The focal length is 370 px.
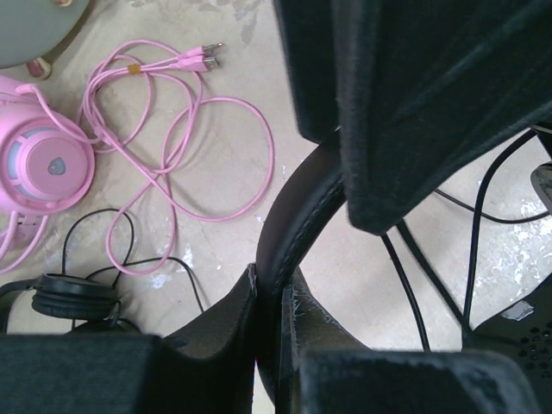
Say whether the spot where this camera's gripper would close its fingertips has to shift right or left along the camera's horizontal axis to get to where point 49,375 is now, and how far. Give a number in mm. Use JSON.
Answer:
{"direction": "left", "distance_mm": 21}

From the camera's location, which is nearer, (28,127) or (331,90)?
(331,90)

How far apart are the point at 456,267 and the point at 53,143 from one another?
38.7 centimetres

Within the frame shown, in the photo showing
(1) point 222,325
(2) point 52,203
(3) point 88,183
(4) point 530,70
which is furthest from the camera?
(3) point 88,183

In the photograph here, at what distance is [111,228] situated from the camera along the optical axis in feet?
1.20

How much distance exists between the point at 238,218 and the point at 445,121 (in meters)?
0.32

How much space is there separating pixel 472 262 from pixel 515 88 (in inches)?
11.96

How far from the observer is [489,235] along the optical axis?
0.32 m

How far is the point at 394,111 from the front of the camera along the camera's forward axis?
0.227 feet

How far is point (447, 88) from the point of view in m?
0.06

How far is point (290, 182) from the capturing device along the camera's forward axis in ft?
0.40

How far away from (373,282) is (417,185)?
0.909ft

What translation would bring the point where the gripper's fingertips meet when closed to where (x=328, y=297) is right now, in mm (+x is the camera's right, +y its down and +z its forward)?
(49, 60, 203)

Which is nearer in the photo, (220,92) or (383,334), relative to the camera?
(383,334)

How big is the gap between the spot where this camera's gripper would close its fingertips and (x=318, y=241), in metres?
0.21

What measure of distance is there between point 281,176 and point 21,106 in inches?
9.57

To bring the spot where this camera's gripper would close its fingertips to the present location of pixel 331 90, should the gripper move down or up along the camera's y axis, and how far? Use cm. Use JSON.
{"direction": "up", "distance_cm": 6.6}

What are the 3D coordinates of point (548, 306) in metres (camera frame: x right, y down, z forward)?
(0.139, 0.051, 0.179)

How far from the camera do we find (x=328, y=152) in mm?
114

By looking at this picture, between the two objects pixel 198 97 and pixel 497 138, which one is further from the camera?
pixel 198 97

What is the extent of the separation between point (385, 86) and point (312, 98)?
6.4 centimetres

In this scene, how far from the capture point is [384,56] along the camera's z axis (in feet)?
0.20

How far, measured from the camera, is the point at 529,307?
0.605 ft

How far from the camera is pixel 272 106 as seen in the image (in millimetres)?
377

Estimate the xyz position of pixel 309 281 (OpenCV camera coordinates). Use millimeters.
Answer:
(32, 72, 356)

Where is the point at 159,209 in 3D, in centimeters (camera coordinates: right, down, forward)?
(-12.1, 0.2, 39.5)

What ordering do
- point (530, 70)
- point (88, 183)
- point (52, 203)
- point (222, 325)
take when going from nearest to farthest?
point (530, 70)
point (222, 325)
point (52, 203)
point (88, 183)
